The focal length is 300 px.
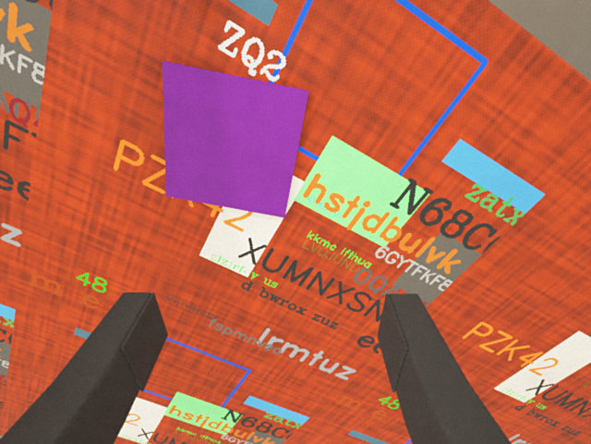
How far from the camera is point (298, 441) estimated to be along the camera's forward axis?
0.36 m

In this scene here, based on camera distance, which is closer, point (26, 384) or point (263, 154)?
point (263, 154)

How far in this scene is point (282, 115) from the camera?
0.598 ft

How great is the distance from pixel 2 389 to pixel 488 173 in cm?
53.2

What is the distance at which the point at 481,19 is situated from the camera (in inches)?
6.23

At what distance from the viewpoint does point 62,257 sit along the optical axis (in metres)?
0.25

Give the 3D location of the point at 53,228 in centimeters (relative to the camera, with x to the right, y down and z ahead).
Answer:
(-18.9, 0.5, 23.3)

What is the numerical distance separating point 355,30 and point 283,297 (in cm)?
19.7

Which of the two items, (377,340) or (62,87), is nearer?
(62,87)

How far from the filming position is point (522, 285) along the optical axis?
23.8cm

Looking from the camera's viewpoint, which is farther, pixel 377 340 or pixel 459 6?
pixel 377 340

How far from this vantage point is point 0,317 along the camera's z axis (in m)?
0.28

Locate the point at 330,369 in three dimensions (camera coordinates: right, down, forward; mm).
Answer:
(34, 147, 298)

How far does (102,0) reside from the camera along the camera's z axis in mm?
162

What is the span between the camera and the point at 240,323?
0.27 metres

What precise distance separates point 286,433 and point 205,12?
1.363 feet

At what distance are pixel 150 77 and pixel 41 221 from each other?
0.15 m
